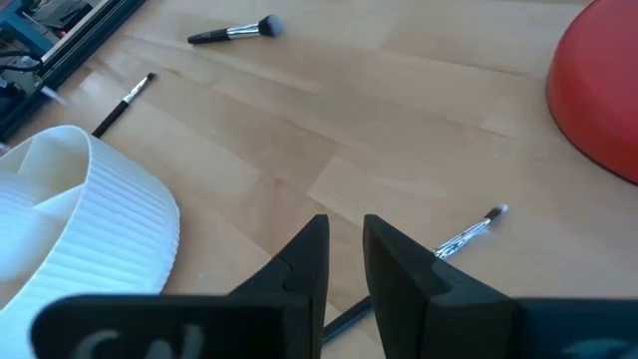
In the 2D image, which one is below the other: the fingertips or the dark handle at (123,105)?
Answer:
The fingertips
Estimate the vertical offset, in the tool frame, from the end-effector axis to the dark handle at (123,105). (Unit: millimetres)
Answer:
2 mm up
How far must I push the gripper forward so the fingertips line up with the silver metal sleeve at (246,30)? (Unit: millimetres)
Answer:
About 319 mm
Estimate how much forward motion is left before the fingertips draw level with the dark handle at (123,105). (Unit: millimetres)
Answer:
About 313 mm
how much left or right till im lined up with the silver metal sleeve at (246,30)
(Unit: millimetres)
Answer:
91 mm left
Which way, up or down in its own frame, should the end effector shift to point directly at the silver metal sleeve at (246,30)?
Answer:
Up
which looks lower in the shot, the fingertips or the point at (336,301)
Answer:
The point at (336,301)
